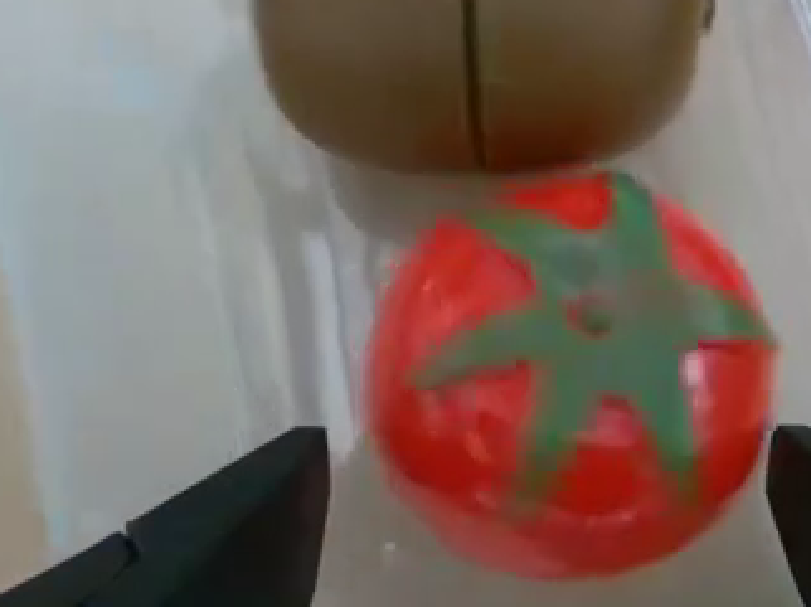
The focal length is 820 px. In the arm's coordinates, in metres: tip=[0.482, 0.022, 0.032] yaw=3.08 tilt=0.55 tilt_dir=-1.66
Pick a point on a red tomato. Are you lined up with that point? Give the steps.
Red tomato: at (565, 371)
Spot straight below the gripper: (558, 470)
Error right in the picture ≈ -0.001 m
Error up in the picture ≈ 0.011 m
Picture right, in the arm's axes = (cos(yaw), sin(yaw)) = (cos(3.08), sin(3.08)) = (-0.998, 0.062)
Picture up, in the arm's axes = (-sin(yaw), cos(yaw)) = (-0.062, -0.998)
Move = error right · picture right + error up · picture up = -0.001 · (-0.998, 0.062) + 0.011 · (-0.062, -0.998) = (0.000, -0.011) m
Goal = tip + move = (0.482, 0.022) + (0.000, -0.011) = (0.482, 0.011) m
Length of the move = √(0.000² + (-0.011)²) = 0.011 m
Lined up (within 0.02 m)? 0.011 < 0.02, so yes
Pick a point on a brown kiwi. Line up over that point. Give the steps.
Brown kiwi: at (482, 6)
Spot straight below the gripper: (558, 470)
Error right in the picture ≈ -0.010 m
Error up in the picture ≈ 0.058 m
Picture right, in the arm's axes = (cos(yaw), sin(yaw)) = (cos(3.08), sin(3.08)) = (-0.998, 0.062)
Picture up, in the arm's axes = (-sin(yaw), cos(yaw)) = (-0.062, -0.998)
Move = error right · picture right + error up · picture up = -0.010 · (-0.998, 0.062) + 0.058 · (-0.062, -0.998) = (0.006, -0.059) m
Goal = tip + move = (0.482, 0.022) + (0.006, -0.059) = (0.488, -0.037) m
Length of the move = √(0.006² + (-0.059)²) = 0.059 m
Lined up before moving (within 0.02 m)? 0.059 ≥ 0.02, so no
